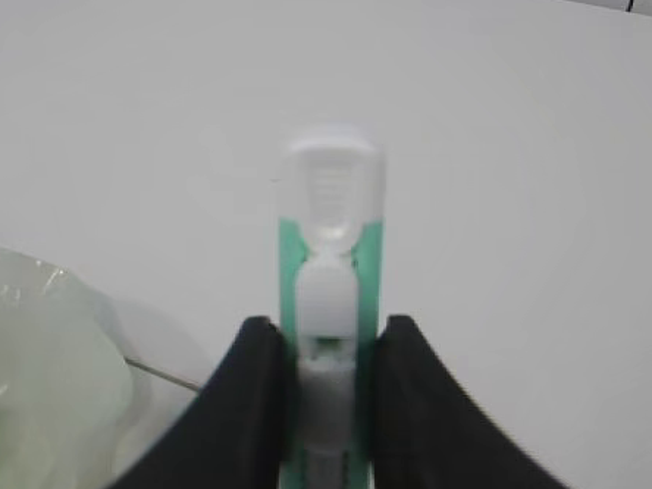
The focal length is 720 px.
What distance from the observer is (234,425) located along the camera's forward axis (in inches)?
3.38

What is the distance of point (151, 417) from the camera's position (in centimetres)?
35.3

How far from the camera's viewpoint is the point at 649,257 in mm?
438

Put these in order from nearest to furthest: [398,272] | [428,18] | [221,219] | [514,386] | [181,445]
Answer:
[181,445] → [514,386] → [398,272] → [221,219] → [428,18]

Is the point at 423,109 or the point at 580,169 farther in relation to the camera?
the point at 423,109

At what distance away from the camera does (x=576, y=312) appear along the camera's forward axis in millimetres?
404

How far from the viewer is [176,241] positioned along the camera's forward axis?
444 mm

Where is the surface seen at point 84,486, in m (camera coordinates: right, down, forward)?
(-0.104, 0.104, 0.324)

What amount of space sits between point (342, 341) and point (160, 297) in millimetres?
317

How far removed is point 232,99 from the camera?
0.57 m

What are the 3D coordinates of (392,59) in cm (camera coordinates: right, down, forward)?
(5.9, -16.2, 62.1)

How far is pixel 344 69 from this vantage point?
0.61 meters

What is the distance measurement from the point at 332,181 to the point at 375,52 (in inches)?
21.68

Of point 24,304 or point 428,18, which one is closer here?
point 24,304

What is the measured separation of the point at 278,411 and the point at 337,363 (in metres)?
0.01

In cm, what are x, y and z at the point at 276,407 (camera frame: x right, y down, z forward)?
(-0.7, 2.3, 10.3)

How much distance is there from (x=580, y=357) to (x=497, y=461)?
325mm

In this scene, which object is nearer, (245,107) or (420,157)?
(420,157)

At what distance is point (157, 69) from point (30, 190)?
174mm

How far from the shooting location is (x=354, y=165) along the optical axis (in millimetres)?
105

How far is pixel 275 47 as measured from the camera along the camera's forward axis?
0.63m

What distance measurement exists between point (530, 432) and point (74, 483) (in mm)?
203

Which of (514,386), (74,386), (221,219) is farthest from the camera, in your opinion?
(221,219)
